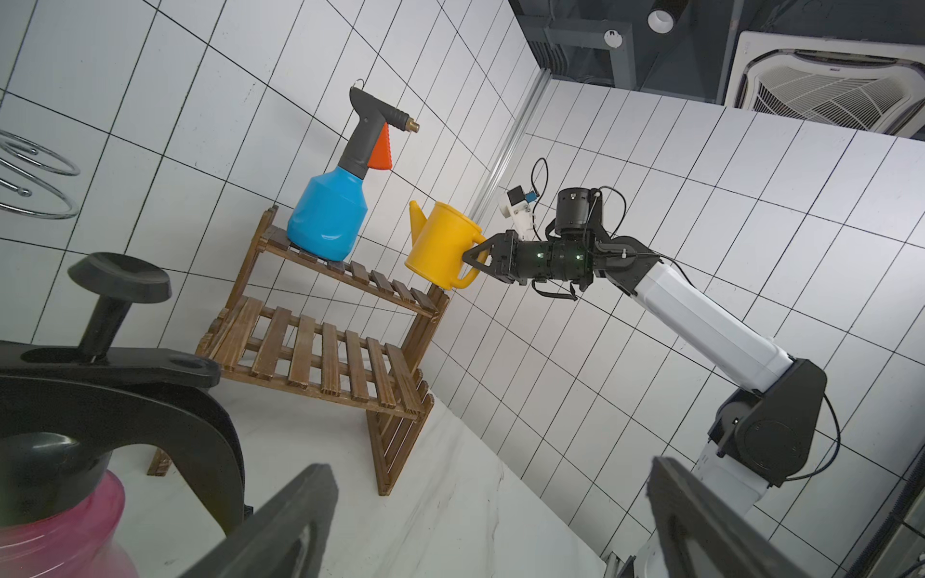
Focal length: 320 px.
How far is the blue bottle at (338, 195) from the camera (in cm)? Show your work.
Real span ≈ 23.8 cm
Opposite edges: (309, 251), (386, 104)
Apparent span = √((386 - 309)² + (251 - 104)²) = 166 px
Depth = focal length × real span / apparent span = 320 × 23.8 / 166 = 45.9 cm
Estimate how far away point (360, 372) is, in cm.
49.9
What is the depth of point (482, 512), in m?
0.59
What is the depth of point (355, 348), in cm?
55.6
